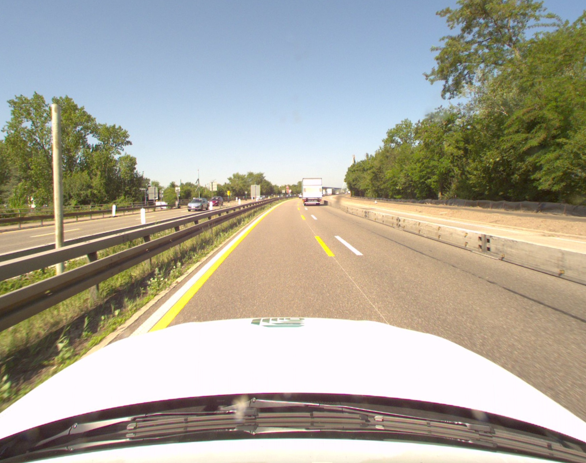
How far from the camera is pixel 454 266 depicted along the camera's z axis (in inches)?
274

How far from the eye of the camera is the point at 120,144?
161ft

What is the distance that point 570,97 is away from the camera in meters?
16.1

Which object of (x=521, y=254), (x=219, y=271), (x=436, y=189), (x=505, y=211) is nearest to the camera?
(x=219, y=271)

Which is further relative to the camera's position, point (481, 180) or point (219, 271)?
point (481, 180)

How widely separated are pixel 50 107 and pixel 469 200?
2790 cm

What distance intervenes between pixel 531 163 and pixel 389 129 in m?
62.6

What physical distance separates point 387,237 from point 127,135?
1989 inches

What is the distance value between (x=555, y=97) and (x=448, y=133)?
1305 centimetres

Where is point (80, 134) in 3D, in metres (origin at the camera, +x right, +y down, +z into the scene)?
(-31.38, -13.97, 45.03)

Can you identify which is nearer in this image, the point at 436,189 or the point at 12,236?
the point at 12,236

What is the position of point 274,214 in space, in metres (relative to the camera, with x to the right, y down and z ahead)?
(-1.46, -1.30, 24.34)

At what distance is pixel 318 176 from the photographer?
38594 mm

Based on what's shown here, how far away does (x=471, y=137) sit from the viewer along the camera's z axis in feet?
83.7

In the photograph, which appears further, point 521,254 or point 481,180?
point 481,180

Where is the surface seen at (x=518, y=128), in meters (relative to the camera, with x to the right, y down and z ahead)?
(14.64, -6.67, 21.64)

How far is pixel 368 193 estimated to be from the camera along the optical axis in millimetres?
72338

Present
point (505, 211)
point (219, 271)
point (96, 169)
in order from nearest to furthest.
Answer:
point (219, 271) < point (505, 211) < point (96, 169)

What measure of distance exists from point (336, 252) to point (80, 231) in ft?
57.6

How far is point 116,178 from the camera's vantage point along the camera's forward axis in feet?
155

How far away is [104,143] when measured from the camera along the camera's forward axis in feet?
157

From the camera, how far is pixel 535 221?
14.0m

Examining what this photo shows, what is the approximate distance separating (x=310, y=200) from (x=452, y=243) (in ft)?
98.0
